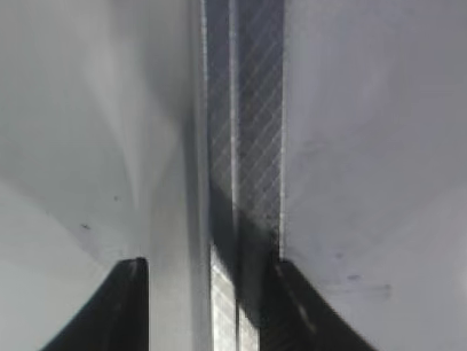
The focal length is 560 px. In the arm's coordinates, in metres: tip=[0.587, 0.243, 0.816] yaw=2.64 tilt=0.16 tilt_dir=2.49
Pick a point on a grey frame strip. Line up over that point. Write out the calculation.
Grey frame strip: at (243, 126)
Where the gripper would land: (200, 286)
Gap right in the picture ≈ 0.009 m
Gap up in the picture ≈ 0.038 m
Picture right, in the arm's axes = (cos(yaw), sin(yaw)) = (cos(2.64), sin(2.64)) = (-0.877, 0.481)
Picture up, in the arm's axes = (-sin(yaw), cos(yaw)) = (-0.481, -0.877)
Move = gap right × picture right + gap up × picture up = 0.009 × (-0.877, 0.481) + 0.038 × (-0.481, -0.877) = (-0.026, -0.029) m
Goal = tip + move = (0.587, 0.243) + (-0.026, -0.029) = (0.561, 0.214) m
Distance to move = √((-0.026)² + (-0.029)²) = 0.039 m
Already lined up (within 0.02 m)? 0.039 ≥ 0.02, so no
